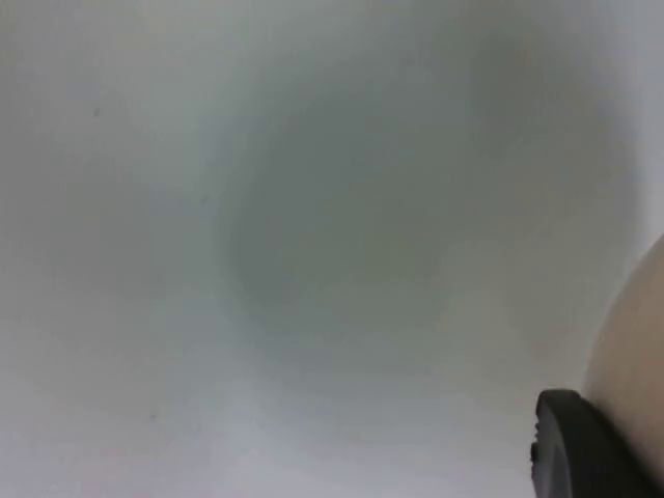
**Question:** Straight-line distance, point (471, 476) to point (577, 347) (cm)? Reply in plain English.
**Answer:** The 3D distance between point (471, 476) and point (577, 347) comes to 5.6 cm.

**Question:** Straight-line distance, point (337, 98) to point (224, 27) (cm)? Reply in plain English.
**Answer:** The 3D distance between point (337, 98) and point (224, 27) comes to 3.6 cm.

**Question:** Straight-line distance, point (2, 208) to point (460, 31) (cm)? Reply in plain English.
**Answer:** The 3D distance between point (2, 208) and point (460, 31) comes to 13.7 cm.

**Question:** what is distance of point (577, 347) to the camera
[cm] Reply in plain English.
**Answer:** From the lens, point (577, 347) is about 21.7 cm away.

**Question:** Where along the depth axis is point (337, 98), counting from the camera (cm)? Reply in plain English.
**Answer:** Looking through the camera, point (337, 98) is about 18.3 cm away.

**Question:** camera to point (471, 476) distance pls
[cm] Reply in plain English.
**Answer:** The distance between the lens and point (471, 476) is 20.6 cm.

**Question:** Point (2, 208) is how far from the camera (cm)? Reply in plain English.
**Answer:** Relative to the camera, point (2, 208) sits at a depth of 15.8 cm.

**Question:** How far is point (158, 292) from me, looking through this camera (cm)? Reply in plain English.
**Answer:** From the look of it, point (158, 292) is 17.1 cm from the camera.

